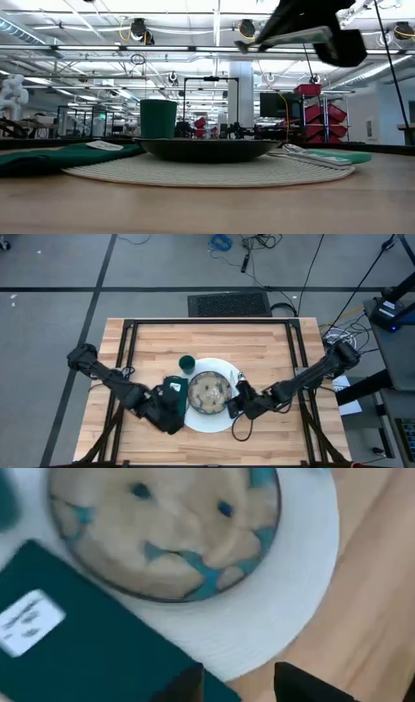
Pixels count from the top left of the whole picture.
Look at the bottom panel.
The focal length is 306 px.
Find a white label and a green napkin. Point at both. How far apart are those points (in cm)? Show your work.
White label: pixel (24, 623), depth: about 25.9 cm
Green napkin: pixel (74, 675), depth: about 26.2 cm
Gap across the image: about 6.3 cm
Depth gap = 26.2 - 25.9 = 0.3 cm
Straight-line distance = sqrt(gap across the image^2 + depth gap^2) = sqrt(6.3^2 + 0.3^2) = 6.3 cm
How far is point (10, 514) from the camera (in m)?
0.259
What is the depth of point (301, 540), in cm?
32.5
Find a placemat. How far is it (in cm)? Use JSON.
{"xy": [304, 590], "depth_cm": 31.9}
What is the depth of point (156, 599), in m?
0.266
